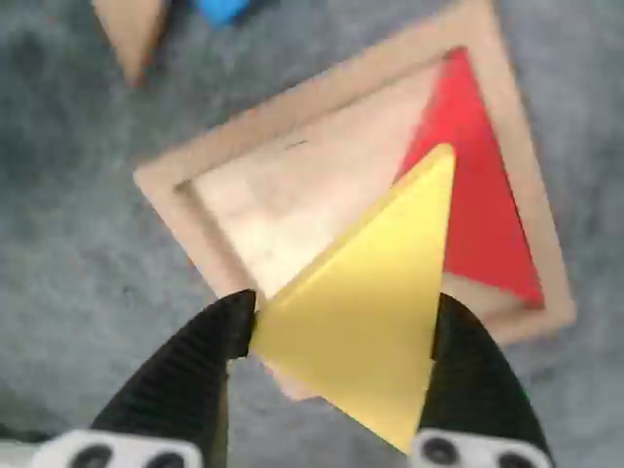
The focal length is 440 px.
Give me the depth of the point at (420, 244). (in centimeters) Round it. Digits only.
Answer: 11
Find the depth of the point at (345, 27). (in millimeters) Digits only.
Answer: 140
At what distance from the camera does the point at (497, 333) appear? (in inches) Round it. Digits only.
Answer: 7
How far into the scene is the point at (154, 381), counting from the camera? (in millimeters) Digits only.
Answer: 90
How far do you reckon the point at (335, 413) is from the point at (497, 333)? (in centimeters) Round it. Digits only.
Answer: 9
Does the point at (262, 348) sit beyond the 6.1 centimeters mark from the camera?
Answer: yes
